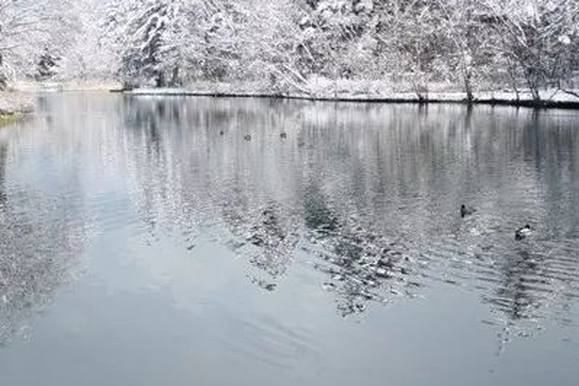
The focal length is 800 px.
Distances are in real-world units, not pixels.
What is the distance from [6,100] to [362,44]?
1074 inches

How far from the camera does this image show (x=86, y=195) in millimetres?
20549

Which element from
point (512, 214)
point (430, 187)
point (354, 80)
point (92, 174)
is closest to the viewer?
point (512, 214)

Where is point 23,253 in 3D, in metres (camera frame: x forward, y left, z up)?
(14.24, 4.77, -1.08)

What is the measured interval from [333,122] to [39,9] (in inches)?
953

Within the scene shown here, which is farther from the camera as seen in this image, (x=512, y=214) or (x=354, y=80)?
(x=354, y=80)

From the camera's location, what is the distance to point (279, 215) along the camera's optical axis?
57.8 feet

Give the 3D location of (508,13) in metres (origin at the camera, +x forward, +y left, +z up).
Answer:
(51.45, -13.99, 11.49)

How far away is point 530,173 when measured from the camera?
22.6 m

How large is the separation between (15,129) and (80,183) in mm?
20818

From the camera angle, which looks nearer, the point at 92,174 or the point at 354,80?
the point at 92,174

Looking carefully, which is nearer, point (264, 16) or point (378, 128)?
point (378, 128)

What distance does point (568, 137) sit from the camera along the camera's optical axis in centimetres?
3179

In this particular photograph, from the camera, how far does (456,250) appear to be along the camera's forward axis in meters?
14.2

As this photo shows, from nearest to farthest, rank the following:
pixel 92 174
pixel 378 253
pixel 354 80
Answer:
pixel 378 253, pixel 92 174, pixel 354 80

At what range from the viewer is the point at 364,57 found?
62972 mm

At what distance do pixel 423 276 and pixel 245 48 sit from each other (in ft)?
204

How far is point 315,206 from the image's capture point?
1848 cm

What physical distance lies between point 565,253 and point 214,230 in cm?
677

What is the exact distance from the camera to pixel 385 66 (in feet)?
203

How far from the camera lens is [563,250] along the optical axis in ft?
45.7

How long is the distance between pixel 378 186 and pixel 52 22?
38863 mm

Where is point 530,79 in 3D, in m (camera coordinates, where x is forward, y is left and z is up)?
(50.71, -15.09, 7.18)
